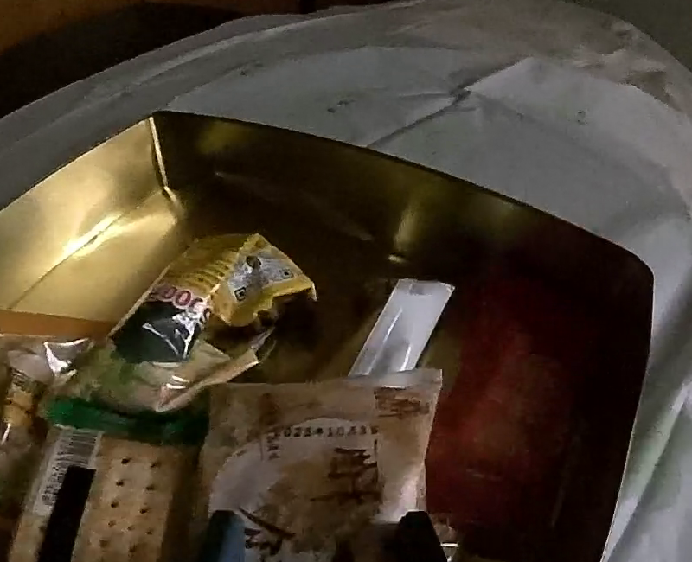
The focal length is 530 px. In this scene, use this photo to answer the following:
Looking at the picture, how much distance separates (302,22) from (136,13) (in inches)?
17.77

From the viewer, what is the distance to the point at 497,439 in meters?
0.17

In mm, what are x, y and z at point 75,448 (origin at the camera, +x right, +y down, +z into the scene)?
(-84, 49, 143)

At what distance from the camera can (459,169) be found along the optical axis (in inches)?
13.10

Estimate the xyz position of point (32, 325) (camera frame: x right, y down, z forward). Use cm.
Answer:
(-12.5, 1.3, 18.7)

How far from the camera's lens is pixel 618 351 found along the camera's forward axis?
0.612ft

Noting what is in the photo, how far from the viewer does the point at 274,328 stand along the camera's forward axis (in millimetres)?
225

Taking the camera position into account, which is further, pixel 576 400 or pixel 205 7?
pixel 205 7

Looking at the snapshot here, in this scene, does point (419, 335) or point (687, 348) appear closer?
point (419, 335)

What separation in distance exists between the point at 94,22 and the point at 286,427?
35.38 inches

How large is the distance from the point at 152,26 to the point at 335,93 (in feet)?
2.13

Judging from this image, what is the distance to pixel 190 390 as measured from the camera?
167mm

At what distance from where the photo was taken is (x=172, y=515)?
0.13 meters

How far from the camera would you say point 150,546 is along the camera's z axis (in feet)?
0.40

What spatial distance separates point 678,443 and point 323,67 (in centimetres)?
38.0

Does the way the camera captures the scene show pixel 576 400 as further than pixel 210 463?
Yes

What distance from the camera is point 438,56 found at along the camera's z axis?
0.46m
